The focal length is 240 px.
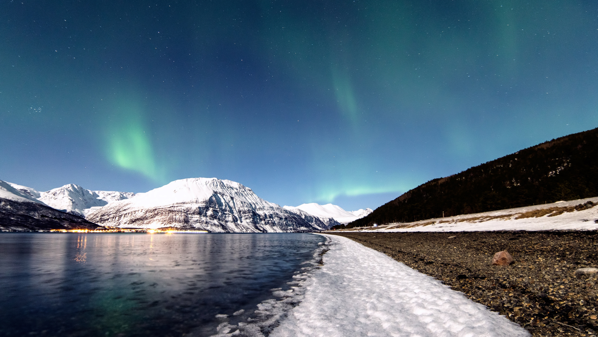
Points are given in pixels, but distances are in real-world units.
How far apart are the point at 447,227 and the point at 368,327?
5031cm

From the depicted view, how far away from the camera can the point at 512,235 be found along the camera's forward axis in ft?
76.6

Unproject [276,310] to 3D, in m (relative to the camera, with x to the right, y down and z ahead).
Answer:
(-0.95, 5.93, 10.25)

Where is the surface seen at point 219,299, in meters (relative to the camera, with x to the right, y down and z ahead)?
(-3.95, 6.50, 12.20)

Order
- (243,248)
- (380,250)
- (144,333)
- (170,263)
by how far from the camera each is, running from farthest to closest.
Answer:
1. (243,248)
2. (380,250)
3. (170,263)
4. (144,333)

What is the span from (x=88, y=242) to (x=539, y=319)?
102 m

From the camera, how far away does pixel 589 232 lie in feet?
53.8

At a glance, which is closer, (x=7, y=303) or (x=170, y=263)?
(x=7, y=303)

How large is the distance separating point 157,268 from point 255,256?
1269cm

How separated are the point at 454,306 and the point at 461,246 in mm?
18376

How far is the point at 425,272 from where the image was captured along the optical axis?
1573 centimetres

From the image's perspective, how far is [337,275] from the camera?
17.2m

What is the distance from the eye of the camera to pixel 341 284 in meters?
14.2

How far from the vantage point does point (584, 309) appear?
24.3 ft

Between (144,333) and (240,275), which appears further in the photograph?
(240,275)

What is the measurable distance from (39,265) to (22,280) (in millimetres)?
9678

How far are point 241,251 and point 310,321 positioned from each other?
34666 millimetres

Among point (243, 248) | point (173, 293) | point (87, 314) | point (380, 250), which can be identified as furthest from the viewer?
point (243, 248)

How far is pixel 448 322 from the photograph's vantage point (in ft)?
25.7

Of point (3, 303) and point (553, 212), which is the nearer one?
point (3, 303)

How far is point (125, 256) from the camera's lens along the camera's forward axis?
33875 mm

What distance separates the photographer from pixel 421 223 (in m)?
77.4

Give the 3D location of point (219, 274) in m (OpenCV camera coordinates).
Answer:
(-6.19, 8.23, 18.98)
